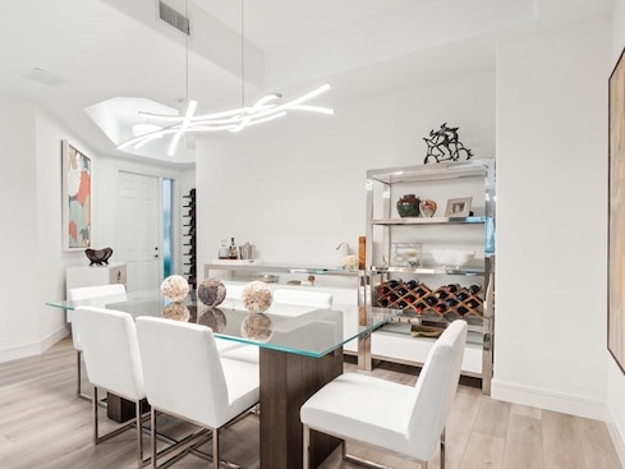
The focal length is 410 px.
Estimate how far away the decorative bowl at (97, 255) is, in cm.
512.5
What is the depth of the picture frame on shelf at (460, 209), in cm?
358.4
